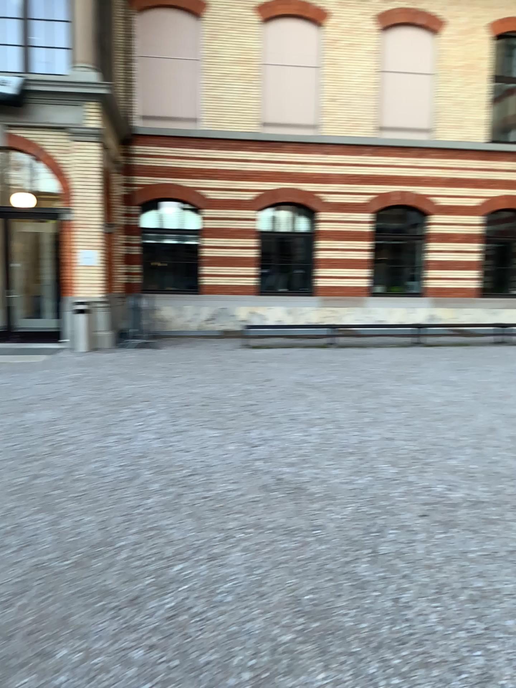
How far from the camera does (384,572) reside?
9.86 feet

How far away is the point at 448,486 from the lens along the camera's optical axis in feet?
13.8

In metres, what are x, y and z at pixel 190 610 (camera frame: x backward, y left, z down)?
(-2.65, 0.31, 1.28)

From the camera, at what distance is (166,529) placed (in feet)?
11.4

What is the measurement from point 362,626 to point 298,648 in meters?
0.33

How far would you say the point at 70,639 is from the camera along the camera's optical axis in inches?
96.2

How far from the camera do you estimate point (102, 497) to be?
3961 mm

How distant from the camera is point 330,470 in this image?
4.54 meters

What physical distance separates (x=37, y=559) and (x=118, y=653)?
3.28ft

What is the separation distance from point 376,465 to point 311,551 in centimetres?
158

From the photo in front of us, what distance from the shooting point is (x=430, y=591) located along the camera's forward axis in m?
2.83

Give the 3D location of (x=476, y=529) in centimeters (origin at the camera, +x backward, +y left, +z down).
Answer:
(-353, -136, 120)

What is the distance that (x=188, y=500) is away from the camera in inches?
155

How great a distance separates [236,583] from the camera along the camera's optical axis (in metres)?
2.88

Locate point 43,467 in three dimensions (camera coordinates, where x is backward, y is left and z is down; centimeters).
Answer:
(-449, 169, 104)
